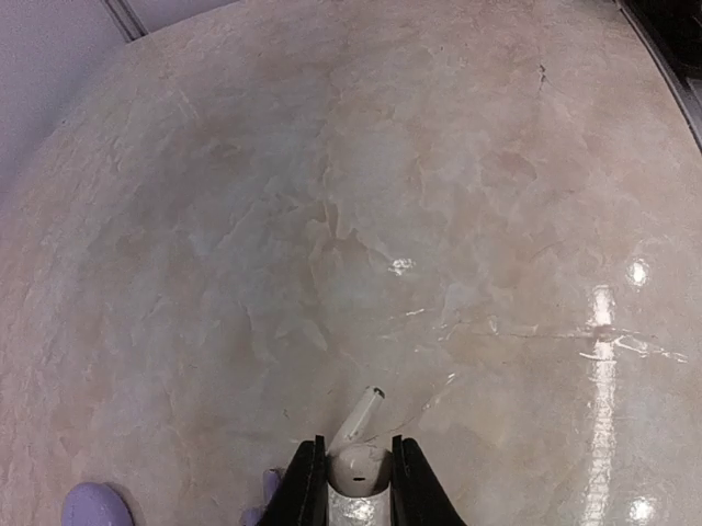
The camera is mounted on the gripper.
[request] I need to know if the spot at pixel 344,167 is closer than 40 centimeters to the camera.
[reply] Yes
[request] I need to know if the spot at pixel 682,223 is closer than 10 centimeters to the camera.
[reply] No
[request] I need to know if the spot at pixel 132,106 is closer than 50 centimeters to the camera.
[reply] Yes
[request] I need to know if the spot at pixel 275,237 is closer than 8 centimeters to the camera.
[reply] No
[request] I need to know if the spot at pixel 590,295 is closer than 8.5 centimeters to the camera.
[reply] No
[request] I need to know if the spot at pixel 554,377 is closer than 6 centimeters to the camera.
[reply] No
